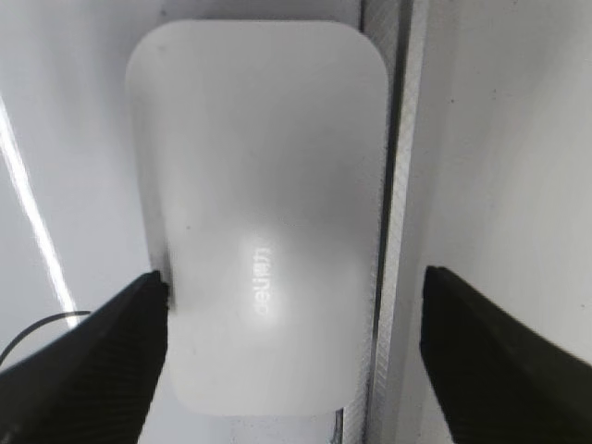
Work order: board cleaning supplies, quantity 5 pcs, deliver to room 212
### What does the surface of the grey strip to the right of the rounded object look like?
It has a fine, ribbed or woven-looking texture.

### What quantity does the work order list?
5 pcs

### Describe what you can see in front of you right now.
A glossy, pale grey or white rectangular object with rounded corners fills much of the view, standing out from a light, smooth surface. A textured grey strip runs alongside it, with a plain pale area beyond that to the right. Dark, blurry shapes, probably the tips of my gripper, reach in from the lower left and lower right.

### I need the actual distance from pixel column 378, row 328 to the eraser at column 264, row 223, not the on-screen one. A rough figure will do. Tell me briefly.
Just about 86 millimetres.

